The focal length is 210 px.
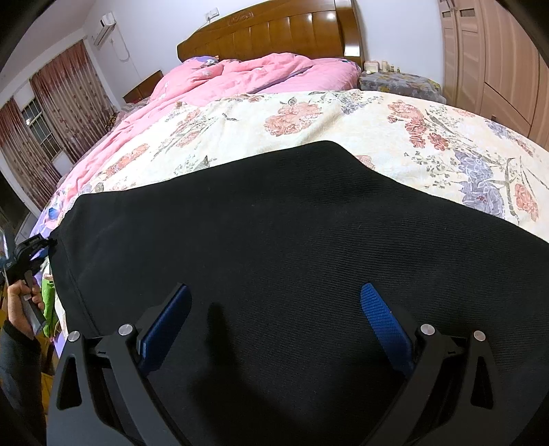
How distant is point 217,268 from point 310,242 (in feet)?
0.23

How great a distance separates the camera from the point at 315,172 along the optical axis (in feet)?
0.52

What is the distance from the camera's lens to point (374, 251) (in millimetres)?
119

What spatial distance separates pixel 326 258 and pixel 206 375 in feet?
0.36

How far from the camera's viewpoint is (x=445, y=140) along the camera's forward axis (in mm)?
182

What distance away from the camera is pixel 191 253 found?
0.17 m

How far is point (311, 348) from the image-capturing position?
0.10 metres

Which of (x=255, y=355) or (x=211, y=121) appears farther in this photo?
(x=211, y=121)

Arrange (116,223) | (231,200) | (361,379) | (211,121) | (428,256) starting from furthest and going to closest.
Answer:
(211,121)
(116,223)
(231,200)
(428,256)
(361,379)

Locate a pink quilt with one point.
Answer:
[239,76]

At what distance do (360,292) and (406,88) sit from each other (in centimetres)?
130.3

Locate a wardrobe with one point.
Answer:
[497,61]

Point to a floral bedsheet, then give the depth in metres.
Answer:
[309,121], 0.268 metres

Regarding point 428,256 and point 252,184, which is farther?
point 252,184

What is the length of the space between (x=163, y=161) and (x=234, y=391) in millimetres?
366

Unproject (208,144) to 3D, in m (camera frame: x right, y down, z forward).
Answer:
(-0.108, -0.131, 0.306)

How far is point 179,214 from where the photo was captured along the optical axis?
20.0 centimetres

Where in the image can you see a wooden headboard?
[274, 32]

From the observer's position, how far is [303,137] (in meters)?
0.24

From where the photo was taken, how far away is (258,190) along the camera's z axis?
180mm

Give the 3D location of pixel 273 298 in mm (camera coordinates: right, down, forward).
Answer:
(-2, 44, 127)
